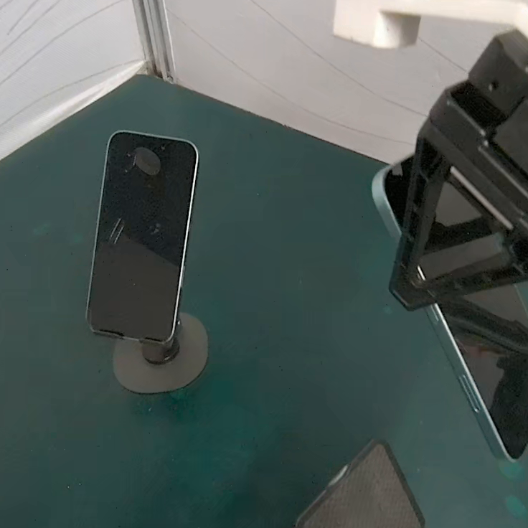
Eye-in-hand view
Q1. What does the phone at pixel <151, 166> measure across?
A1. approximately 0.069 meters

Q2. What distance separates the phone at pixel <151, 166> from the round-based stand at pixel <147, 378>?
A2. approximately 0.165 meters

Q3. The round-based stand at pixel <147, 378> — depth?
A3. approximately 0.412 meters

